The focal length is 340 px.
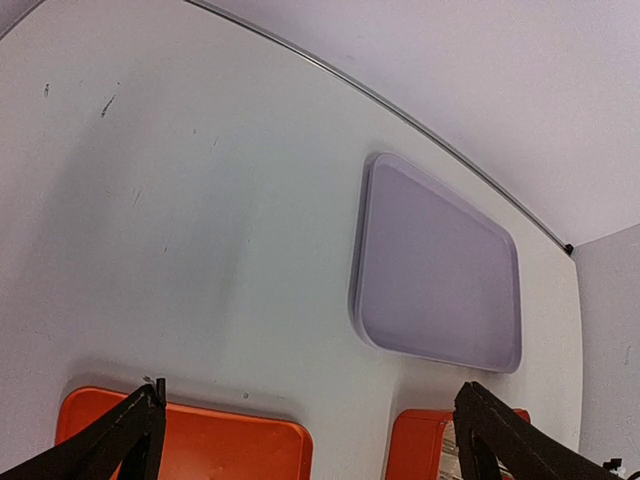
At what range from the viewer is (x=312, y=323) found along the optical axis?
10.97 inches

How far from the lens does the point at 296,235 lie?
29.8 cm

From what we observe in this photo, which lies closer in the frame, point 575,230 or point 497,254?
point 497,254

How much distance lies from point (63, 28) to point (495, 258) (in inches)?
24.30

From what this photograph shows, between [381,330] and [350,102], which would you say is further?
[350,102]

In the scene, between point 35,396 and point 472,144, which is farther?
point 472,144

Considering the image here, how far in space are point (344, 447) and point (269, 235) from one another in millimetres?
195

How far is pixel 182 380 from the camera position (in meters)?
0.212

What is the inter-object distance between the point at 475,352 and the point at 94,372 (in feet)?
1.314

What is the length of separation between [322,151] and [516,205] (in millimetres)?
490

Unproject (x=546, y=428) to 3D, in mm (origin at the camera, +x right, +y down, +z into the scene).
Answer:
(406, 334, 422)

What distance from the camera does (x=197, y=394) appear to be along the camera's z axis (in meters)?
0.214

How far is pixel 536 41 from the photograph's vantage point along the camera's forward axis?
31.7cm

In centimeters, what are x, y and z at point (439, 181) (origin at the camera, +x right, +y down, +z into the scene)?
(16.8, -6.9, 41.9)

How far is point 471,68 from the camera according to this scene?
1.263 feet

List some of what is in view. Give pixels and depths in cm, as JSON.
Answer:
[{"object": "tray", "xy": [440, 271], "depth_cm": 37.8}]

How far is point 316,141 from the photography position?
34.7cm

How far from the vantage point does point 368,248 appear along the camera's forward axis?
0.332 metres
